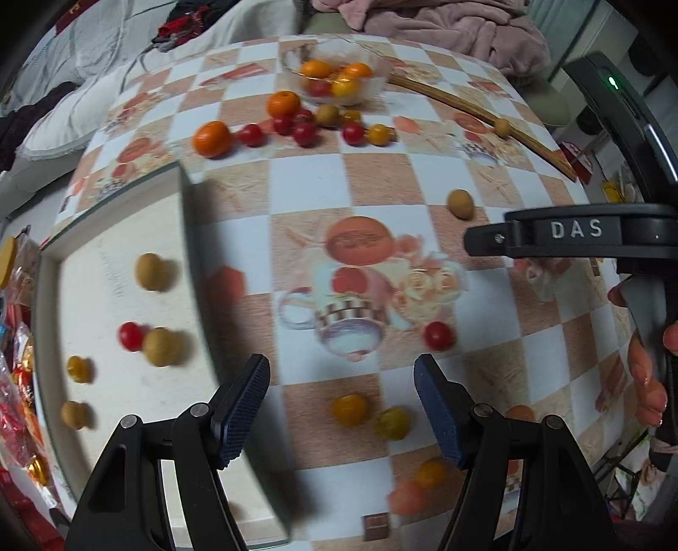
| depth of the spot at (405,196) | 0.21 metres |
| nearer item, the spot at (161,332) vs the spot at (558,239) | the spot at (558,239) |
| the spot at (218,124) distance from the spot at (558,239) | 0.26 metres |
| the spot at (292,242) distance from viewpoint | 0.19 metres |
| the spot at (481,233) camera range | 0.14 metres |
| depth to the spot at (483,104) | 0.28 metres |
